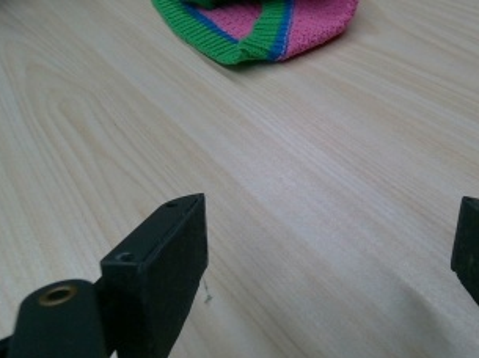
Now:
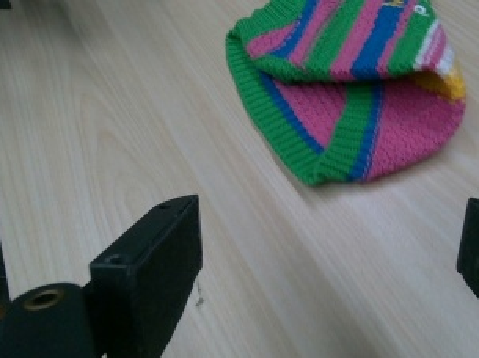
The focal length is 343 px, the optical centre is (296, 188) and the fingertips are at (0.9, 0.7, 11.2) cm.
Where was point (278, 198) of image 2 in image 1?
[209, 84]
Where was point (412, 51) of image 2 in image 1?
out of view
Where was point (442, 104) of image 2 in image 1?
[342, 1]
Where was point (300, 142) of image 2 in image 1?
[225, 41]
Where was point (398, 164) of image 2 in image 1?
[311, 39]
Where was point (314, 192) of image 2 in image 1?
[241, 75]
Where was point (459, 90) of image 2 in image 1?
out of view
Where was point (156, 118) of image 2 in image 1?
[86, 49]
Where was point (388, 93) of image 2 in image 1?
[298, 1]
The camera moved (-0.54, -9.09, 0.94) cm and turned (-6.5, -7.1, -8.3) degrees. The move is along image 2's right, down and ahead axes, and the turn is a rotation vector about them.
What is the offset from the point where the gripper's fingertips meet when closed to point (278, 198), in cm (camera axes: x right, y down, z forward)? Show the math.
In image 1: (209, 84)
Lens distortion: small
Without the rotation = (209, 84) rotated by (6.5, 7.1, 8.3) degrees = (269, 34)
Parallax in y = 34 - 198 = -164 px
Pixels from centre = 34 - 188 = -154 px
Depth = (focal length * move down - pixels from centre * move ahead) / parallax = (343 * (-9.09) - (-154) * 0.94) / (-164) = (-3117.87 - (-144.76)) / (-164) = -2973.11 / (-164) = 18.1 cm
Right of the camera = (x - centre x) * depth / focal length = (278 - 296) * 18.1 / 343 = -0.9 cm
Down from the camera = (y - centre y) * depth / focal length = (198 - 188) * 18.1 / 343 = 0.5 cm
Offset = (right, down, depth) - fingertips = (-0.9, 0.5, 18.1) - (0.9, 0.7, 11.2) = (-1.8, -0.2, 6.9) cm
Between the fingers? no
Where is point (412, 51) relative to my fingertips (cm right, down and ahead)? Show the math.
In image 1: out of view, so can't triangulate
Estimated depth: about 18.7 cm
Right of the camera = (x - centre x) * depth / focal length = (412 - 296) * 18.7 / 343 = 6.3 cm
Down from the camera = (y - centre y) * depth / focal length = (51 - 188) * 18.7 / 343 = -7.5 cm
Offset = (right, down, depth) - fingertips = (6.3, -7.5, 18.7) - (0.9, 0.7, 11.2) = (5.4, -8.2, 7.5) cm
Between the fingers? no
